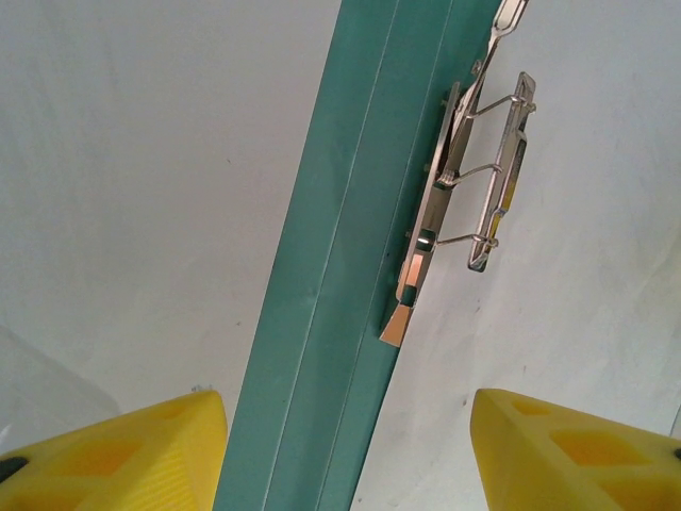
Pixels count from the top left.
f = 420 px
Could you work out how far sideways the hand must move to line up with the white sheet at x=568, y=322?
[A] right 11 cm [B] left 11 cm
[A]
If the hand keeps moving straight where it points, how far until the fingertips are level with the clip at x=445, y=175?
[A] 12 cm [B] 18 cm [C] 8 cm
[C]
wrist camera vertical offset from the gripper's centerline to the clip at x=445, y=175
[A] down 3 cm [B] up 3 cm
[B]
From the tips of the fingers, how far forward along the approach axis is the white sheet at x=568, y=322?
[A] 10 cm [B] 17 cm
[A]
Does the end effector need a leftward or rightward shift to align with the clip at x=445, y=175?
[A] right [B] left
[A]
